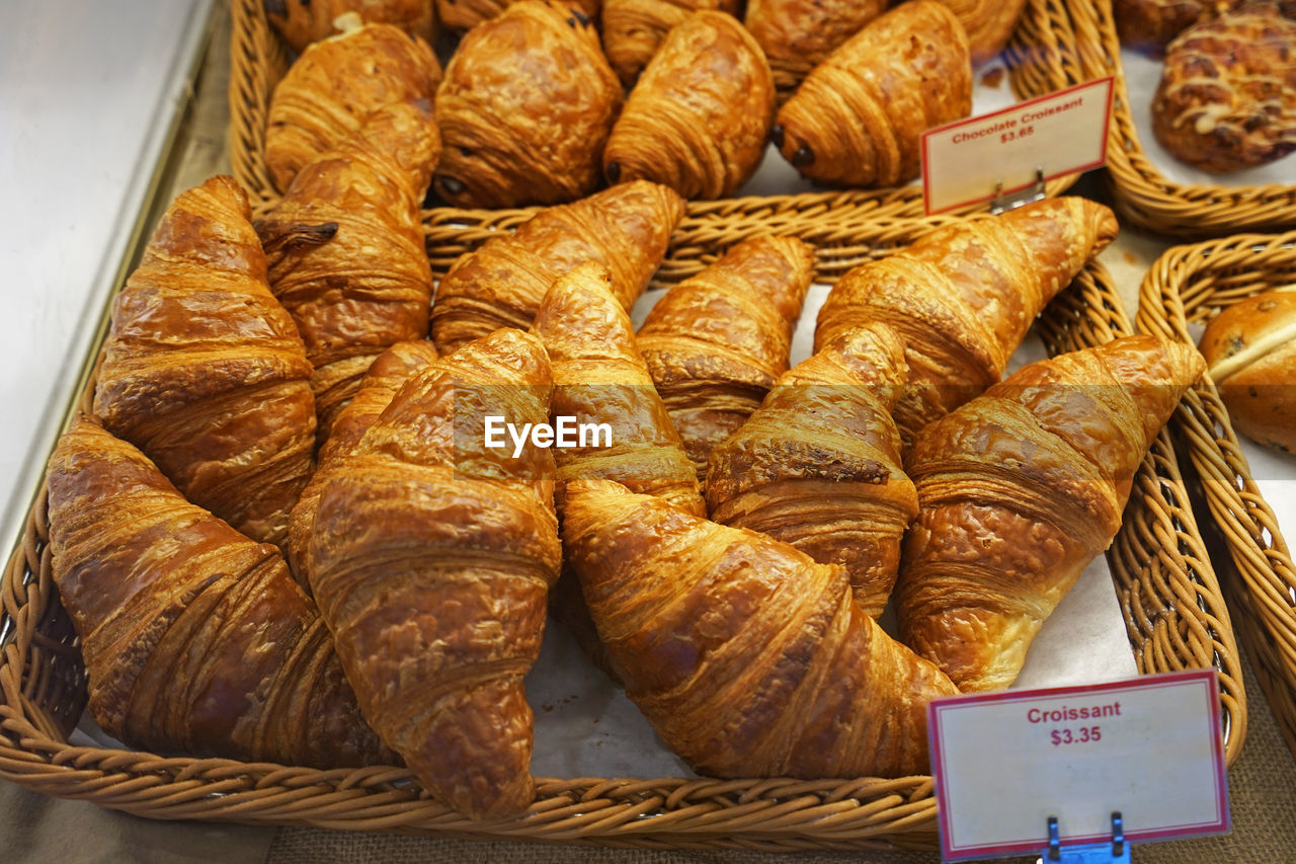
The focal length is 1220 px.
What is the depth value of the white price card at (x=1079, y=763)? I need it in m. Roughly is fine. -> 0.38 m
From where the camera stands, is the golden baked croissant at (x=446, y=571) or the surface at (x=1099, y=373) closer? -> the golden baked croissant at (x=446, y=571)
How far is the surface at (x=1035, y=596) from me, looking through this camera? I need it in m. Roughly is fine. -> 0.47 m
Where along the depth axis is the surface at (x=108, y=508), counting from the camera? I need it in m. Roughly is fine. -> 0.44 m
How much distance separates the camera from the surface at (x=424, y=481)? I need it in m. Roughly is fine. -> 0.39 m
What is the distance between the white price card at (x=1079, y=763) and the golden baked croissant at (x=446, y=571), measured point to point? I need it in m. Roughly is fine. -> 0.21 m
